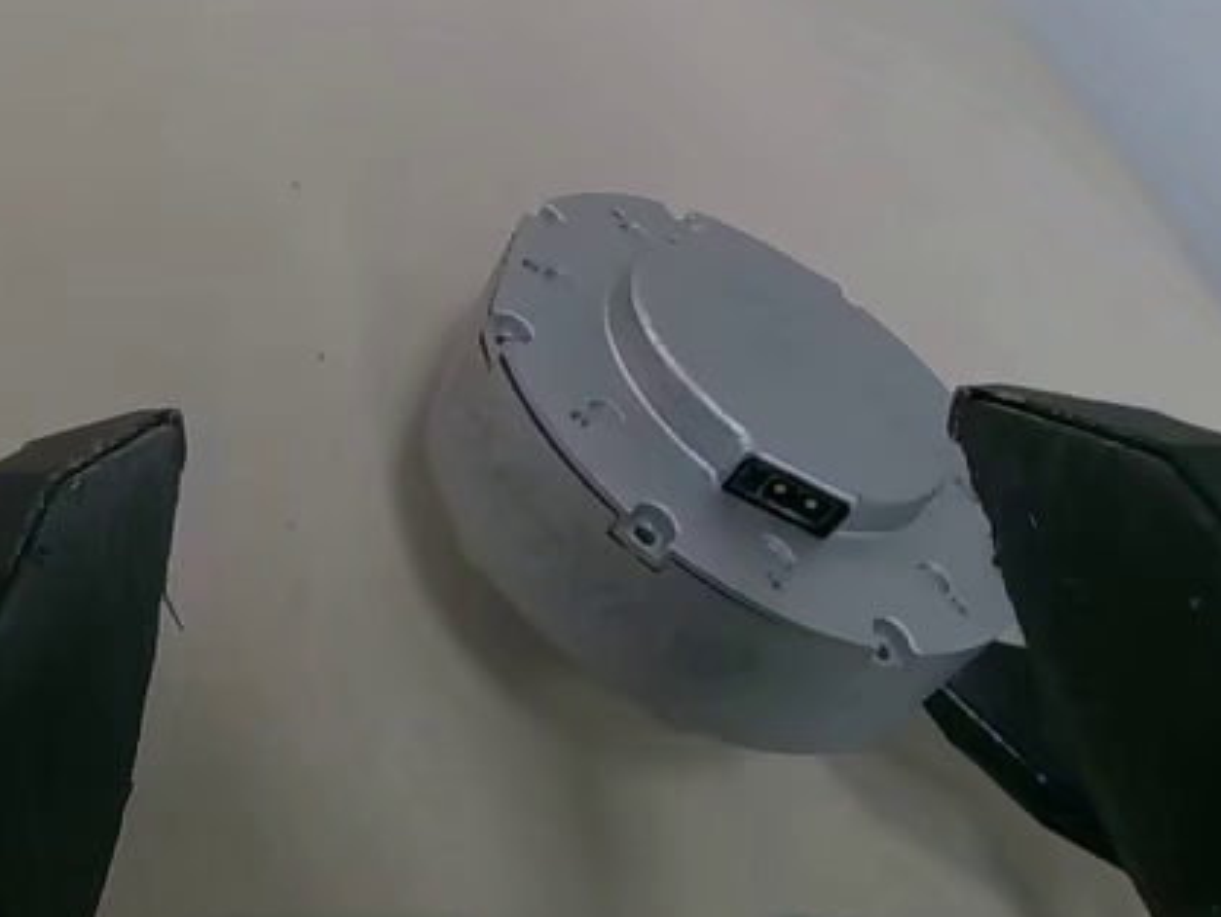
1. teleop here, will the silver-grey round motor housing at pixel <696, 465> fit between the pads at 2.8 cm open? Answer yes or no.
no
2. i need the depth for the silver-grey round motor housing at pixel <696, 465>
About 5.2 in from the camera.
